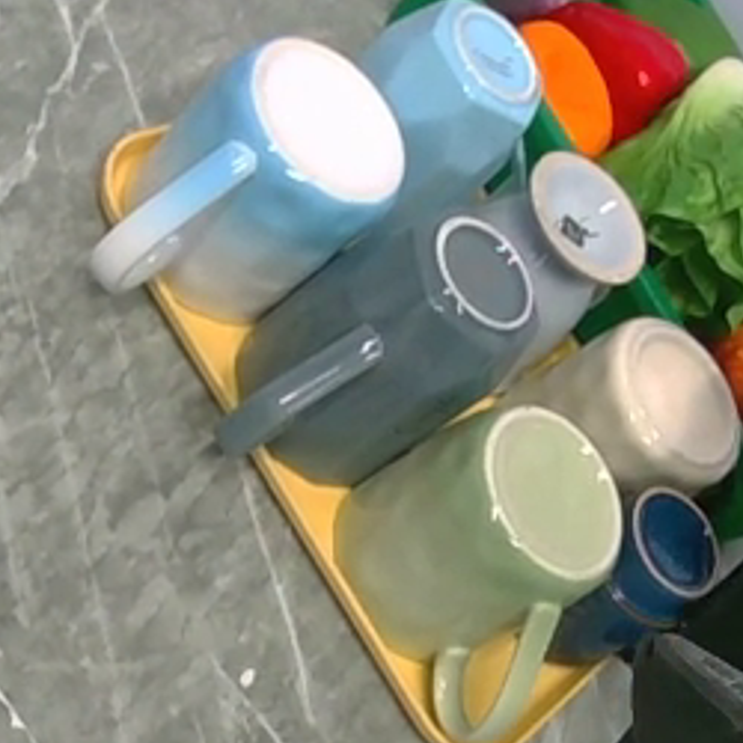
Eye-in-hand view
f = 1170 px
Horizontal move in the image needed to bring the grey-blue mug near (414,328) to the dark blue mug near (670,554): right.
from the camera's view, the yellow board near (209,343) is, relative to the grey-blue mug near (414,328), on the left.
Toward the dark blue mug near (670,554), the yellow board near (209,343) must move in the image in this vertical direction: down.
